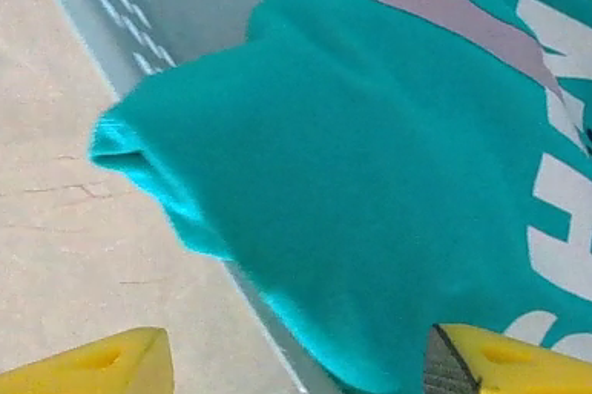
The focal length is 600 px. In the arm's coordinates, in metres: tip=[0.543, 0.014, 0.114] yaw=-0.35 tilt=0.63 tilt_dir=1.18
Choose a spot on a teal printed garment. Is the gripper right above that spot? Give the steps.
Teal printed garment: pixel (420, 160)
Going straight down, the gripper lands at: (299, 351)
Gap right in the image ≈ 0.023 m
Gap up in the image ≈ 0.032 m
Image right, in the arm's axes = (cos(yaw), sin(yaw)) = (cos(-0.35), sin(-0.35)) = (0.939, -0.343)
Image up, in the arm's axes = (-sin(yaw), cos(yaw)) = (0.343, 0.939)
Move = gap right · image right + gap up · image up = 0.023 · (0.939, -0.343) + 0.032 · (0.343, 0.939) = (0.033, 0.022) m
Target = tip + move = (0.543, 0.014) + (0.033, 0.022) = (0.576, 0.036) m
Length of the move = √(0.033² + 0.022²) = 0.040 m
Lined up (within 0.02 m)? 0.040 ≥ 0.02, so no
